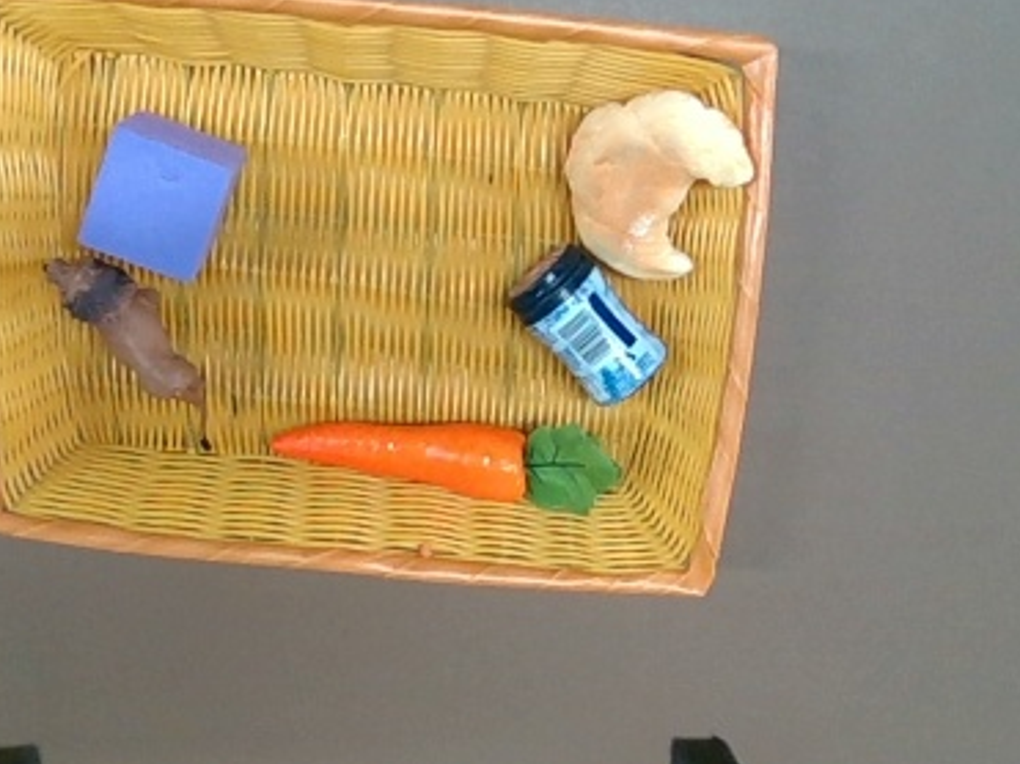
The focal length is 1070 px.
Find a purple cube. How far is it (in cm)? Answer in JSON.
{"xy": [166, 174], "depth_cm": 50.7}
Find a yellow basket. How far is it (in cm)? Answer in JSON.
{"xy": [405, 130], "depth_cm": 56.2}
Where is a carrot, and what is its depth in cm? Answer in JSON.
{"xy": [556, 468], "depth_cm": 57.2}
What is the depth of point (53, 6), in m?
0.498
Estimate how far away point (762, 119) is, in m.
0.505
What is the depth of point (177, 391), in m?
0.550
